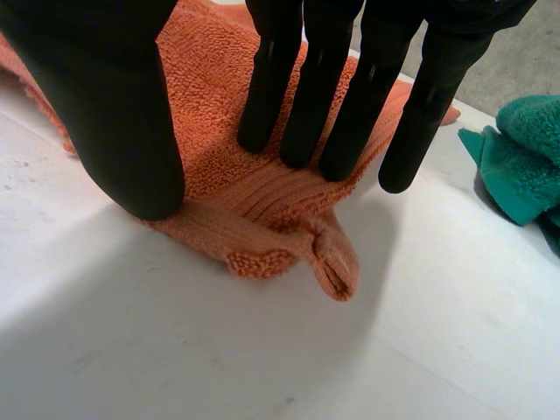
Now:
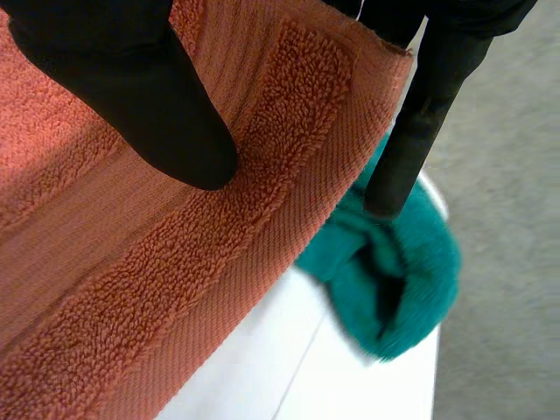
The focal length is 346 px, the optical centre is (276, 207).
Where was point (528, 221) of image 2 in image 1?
out of view
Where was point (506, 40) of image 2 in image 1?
out of view
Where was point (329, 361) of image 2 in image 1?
out of view
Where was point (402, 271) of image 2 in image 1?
out of view
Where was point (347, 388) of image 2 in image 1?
out of view
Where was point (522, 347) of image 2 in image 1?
out of view
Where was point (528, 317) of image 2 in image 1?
out of view
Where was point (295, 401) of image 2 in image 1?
out of view
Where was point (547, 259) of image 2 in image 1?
out of view
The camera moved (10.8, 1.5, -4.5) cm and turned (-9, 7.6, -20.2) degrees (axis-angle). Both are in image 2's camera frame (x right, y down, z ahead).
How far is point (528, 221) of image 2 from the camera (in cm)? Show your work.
Match in image 1: out of view, so can't triangulate
Estimated depth ≈ 56.9 cm
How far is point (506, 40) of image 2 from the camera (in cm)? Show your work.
Match in image 1: out of view, so can't triangulate
Estimated depth ≈ 48.0 cm
